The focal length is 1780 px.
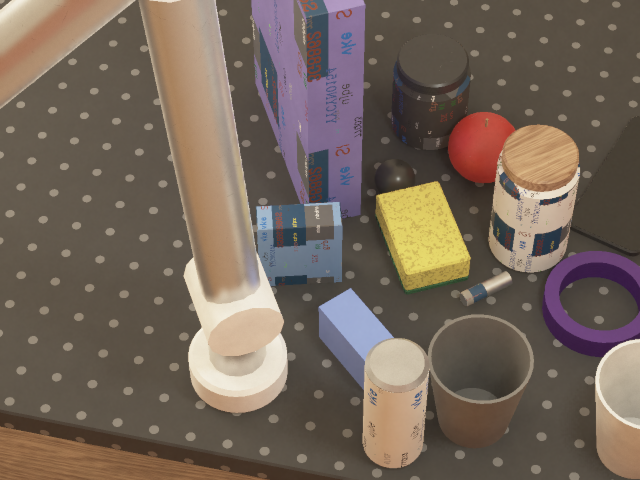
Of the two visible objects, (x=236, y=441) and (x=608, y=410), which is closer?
(x=608, y=410)

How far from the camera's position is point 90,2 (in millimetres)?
1164

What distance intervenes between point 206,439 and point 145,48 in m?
0.472

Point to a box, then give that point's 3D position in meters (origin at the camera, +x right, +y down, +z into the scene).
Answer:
[314, 93], at (-0.005, -0.128, 1.551)

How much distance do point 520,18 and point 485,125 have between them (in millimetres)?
219

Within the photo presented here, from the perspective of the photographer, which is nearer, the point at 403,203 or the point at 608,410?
the point at 608,410

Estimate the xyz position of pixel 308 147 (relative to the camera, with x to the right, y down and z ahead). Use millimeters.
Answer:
(-10, -84, 1608)

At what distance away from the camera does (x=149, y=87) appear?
181.2 centimetres

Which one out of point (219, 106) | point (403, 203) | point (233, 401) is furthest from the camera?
point (403, 203)

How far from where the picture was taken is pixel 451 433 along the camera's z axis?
1.551m

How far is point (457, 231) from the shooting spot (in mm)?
1658

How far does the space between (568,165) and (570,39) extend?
31.4 centimetres

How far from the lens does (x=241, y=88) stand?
1811mm

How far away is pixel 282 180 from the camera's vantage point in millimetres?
1740

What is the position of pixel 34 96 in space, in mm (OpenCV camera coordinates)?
(-290, -146, 1806)

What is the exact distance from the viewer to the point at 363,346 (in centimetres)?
156.7

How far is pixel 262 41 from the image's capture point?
171.1 cm

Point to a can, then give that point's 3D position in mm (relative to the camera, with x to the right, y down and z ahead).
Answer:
[395,402], at (62, 133, 1456)

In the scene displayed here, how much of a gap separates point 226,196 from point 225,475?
103.4cm
